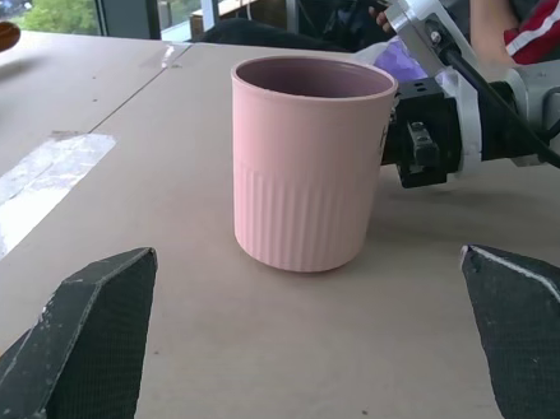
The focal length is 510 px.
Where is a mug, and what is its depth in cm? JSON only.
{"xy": [310, 116], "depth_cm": 21.8}
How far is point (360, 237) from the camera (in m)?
0.276
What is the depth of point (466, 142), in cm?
28.4
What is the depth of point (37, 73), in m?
0.550
